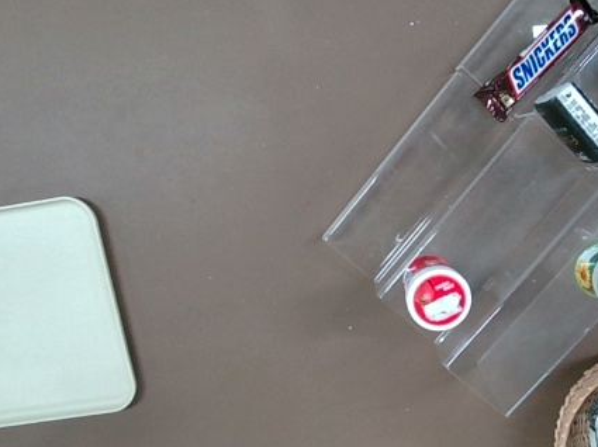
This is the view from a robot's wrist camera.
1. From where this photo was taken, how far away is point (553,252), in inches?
22.8
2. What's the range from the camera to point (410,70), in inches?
23.1
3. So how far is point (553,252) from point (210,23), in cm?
43.6
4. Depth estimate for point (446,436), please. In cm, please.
62.6
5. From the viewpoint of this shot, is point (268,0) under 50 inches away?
yes
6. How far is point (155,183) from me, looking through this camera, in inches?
25.2
